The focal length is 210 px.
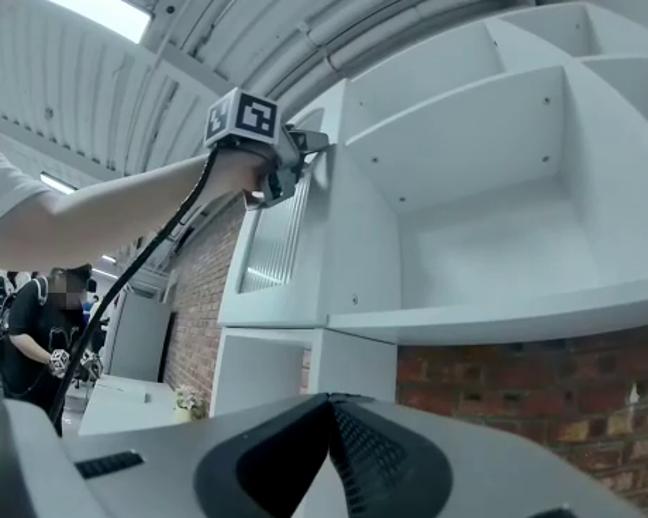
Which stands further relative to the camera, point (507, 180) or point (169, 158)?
point (169, 158)

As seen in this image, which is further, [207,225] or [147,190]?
[207,225]

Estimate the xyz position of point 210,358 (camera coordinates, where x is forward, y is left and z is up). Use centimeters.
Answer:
(107.2, 67.1, -56.4)

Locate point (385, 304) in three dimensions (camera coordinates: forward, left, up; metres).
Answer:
(0.367, -0.111, -0.081)

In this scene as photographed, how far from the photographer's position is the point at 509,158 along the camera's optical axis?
309mm

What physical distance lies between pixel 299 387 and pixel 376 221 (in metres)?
0.465

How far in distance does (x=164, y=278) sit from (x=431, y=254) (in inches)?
131.58

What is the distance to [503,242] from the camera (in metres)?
0.342

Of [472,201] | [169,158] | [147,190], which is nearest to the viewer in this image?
[147,190]

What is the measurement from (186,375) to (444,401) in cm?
164.3

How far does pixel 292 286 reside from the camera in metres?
0.284

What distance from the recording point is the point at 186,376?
4.092ft

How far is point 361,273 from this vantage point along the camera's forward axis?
0.324 metres

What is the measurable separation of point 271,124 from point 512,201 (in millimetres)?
464

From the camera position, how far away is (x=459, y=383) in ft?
1.115

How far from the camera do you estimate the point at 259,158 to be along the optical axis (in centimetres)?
28.5

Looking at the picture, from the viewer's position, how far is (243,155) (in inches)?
10.80

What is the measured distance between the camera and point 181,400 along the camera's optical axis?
2.840ft

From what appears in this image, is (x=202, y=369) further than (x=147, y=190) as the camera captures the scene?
Yes

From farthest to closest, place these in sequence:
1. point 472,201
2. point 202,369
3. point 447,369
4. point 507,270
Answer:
point 202,369, point 472,201, point 447,369, point 507,270

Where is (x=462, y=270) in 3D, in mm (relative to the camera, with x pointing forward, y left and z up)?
(380, -277, -18)

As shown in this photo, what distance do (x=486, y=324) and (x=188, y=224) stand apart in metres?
2.840

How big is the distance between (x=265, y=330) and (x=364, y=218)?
25.0 centimetres
